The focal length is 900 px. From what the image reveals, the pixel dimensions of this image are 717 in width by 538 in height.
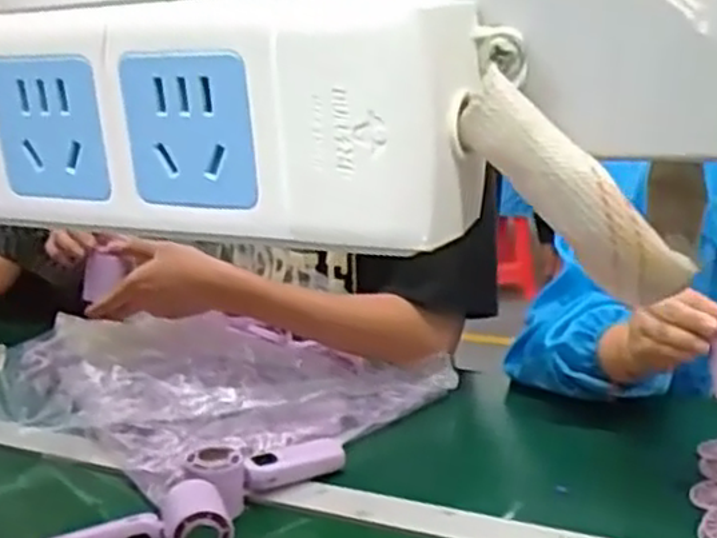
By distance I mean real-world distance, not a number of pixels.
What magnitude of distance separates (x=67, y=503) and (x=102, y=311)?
233 mm

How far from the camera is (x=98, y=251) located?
3.316 feet

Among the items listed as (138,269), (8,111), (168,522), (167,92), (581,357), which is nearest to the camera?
(167,92)

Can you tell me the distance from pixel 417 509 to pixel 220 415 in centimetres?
27.6

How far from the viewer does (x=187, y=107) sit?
202 mm

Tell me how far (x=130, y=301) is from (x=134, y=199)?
2.718 ft

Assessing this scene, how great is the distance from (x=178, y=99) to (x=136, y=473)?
2.389ft

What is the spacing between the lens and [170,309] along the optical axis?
41.02 inches

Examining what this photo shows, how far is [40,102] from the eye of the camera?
221mm

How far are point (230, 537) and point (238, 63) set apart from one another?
636 millimetres

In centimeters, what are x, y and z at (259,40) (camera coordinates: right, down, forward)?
(-2.0, -4.7, 18.8)

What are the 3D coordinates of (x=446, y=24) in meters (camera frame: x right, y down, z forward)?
(0.017, -0.048, 0.181)

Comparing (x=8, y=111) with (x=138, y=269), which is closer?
(x=8, y=111)

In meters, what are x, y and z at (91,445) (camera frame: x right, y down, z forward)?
(-0.281, 0.186, 0.946)

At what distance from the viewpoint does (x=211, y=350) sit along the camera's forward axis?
41.02 inches

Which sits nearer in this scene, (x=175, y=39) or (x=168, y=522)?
(x=175, y=39)

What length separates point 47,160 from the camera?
8.89 inches

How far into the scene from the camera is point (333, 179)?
0.19 metres

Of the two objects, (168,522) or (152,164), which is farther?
(168,522)

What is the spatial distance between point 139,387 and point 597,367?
48.3cm

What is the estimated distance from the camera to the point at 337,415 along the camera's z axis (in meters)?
0.96

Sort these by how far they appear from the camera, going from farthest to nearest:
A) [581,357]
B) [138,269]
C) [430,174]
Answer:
1. [138,269]
2. [581,357]
3. [430,174]

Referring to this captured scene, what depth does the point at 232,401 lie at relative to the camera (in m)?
0.97
